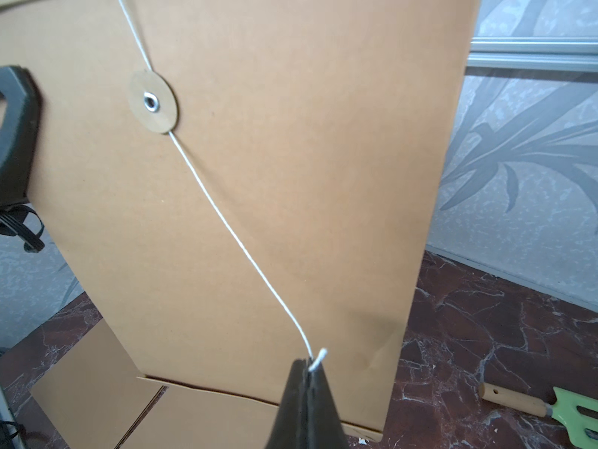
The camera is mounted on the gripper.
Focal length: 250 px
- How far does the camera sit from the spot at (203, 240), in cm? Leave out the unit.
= 14.7
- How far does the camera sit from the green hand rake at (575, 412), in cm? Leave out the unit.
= 35.8
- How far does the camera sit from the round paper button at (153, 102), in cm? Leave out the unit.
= 11.1
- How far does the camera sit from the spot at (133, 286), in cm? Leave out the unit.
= 19.3
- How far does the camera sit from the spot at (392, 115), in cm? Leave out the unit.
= 8.6
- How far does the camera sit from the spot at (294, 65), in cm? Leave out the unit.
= 8.9
